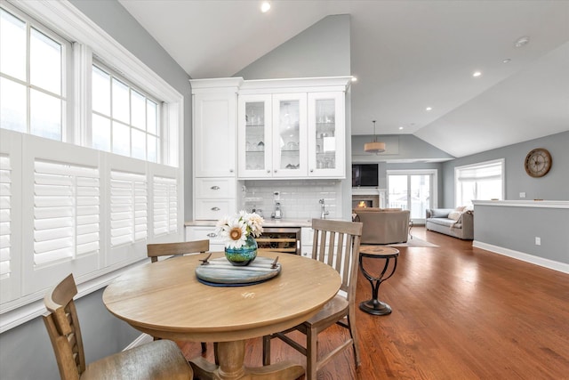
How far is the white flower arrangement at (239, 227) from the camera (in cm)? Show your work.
Endpoints: (215, 229), (263, 229)
Actual size: about 24.4 cm
Size in the image = 263 - 215 = 48 px
Focal length: about 260 px
Distance = focal length * actual size / size in the image = 260 * 24.4 / 48 = 132.2 cm
